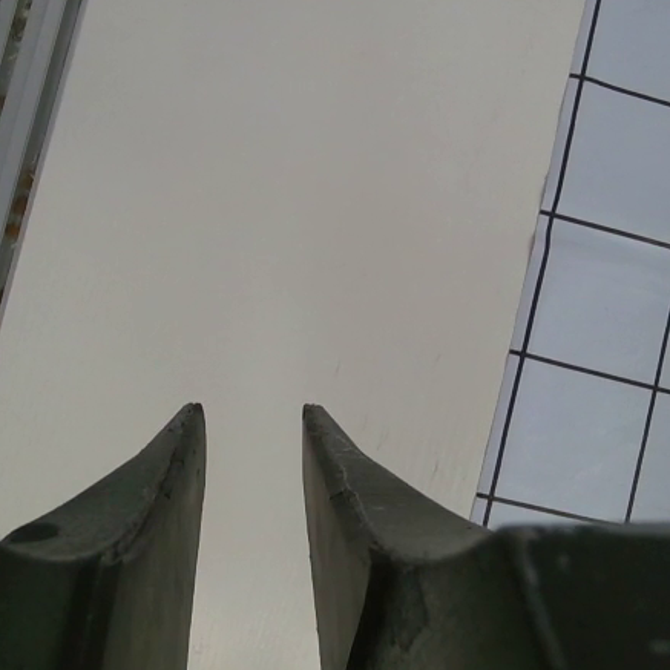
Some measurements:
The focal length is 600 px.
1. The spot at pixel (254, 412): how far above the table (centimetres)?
0.0 cm
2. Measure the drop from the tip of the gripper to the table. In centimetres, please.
17.6 cm
